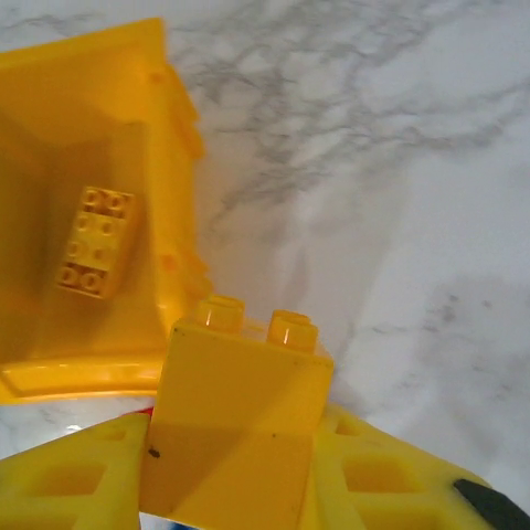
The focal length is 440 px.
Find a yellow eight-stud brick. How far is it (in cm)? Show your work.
Location: (94, 254)
Opposite edges: (85, 293), (116, 191)
Size in pixels = sqrt((116 - 85)**2 + (293 - 191)**2) = 107 px
Physical size ~ 6.2 cm
Distance from the camera = focal length * physical size / size in pixels = 440 * 6.2 / 107 = 25.5 cm
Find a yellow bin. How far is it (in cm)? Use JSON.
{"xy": [158, 133], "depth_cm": 19.7}
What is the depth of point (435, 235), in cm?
23.3
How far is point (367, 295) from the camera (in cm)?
23.4
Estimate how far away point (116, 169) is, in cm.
28.2
